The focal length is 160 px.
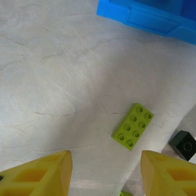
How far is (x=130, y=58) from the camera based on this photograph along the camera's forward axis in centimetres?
25.4

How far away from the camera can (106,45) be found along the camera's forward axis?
0.820ft

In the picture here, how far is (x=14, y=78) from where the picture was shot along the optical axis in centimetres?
23.0

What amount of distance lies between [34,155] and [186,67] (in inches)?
10.89

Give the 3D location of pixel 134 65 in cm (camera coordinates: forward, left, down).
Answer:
(25.4, -5.8, -5.2)

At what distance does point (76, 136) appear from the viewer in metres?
0.237

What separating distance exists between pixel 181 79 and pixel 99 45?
0.486ft

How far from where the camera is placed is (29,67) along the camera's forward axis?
0.234 m

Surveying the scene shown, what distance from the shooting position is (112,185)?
0.239m

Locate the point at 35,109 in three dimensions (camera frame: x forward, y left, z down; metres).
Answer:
(0.232, 0.090, 0.017)

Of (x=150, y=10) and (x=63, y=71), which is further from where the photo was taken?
(x=63, y=71)

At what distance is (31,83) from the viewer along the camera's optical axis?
0.765 ft

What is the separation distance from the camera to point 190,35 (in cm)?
21.5

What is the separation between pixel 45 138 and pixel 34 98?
60mm

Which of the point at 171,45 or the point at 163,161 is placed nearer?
the point at 163,161

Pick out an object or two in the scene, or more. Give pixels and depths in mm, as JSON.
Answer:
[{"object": "lime lego", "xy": [133, 125], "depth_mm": 228}]

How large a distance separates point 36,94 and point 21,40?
81 mm
